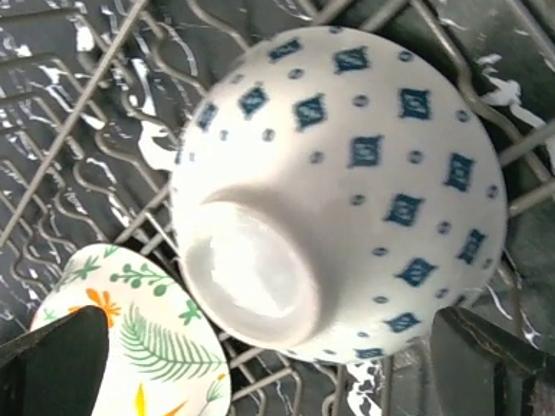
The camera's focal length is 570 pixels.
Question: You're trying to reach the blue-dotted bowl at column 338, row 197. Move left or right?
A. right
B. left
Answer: A.

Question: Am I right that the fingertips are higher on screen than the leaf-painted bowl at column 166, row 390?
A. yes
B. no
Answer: A.

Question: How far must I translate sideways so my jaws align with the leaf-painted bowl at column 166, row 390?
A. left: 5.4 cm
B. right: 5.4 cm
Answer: A.

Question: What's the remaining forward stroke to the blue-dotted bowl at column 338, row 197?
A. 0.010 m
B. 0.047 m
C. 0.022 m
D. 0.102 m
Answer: C.

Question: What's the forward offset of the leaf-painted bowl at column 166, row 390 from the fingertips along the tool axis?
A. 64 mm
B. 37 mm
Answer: B.

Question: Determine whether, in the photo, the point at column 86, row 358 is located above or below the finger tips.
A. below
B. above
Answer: A.

